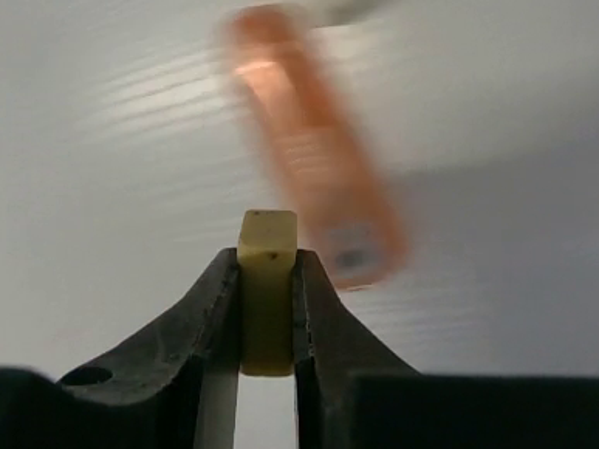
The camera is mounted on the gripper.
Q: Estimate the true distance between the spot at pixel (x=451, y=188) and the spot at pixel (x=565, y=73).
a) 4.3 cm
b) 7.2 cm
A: a
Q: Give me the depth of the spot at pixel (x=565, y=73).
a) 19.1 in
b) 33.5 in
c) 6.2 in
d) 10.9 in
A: c
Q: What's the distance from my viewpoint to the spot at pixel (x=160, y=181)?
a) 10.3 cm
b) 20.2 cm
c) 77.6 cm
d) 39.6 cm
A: b
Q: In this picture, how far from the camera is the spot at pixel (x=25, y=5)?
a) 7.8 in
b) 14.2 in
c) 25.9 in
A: a
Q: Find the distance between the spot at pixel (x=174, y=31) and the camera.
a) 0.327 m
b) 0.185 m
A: b
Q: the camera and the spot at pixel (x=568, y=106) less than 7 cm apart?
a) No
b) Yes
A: a
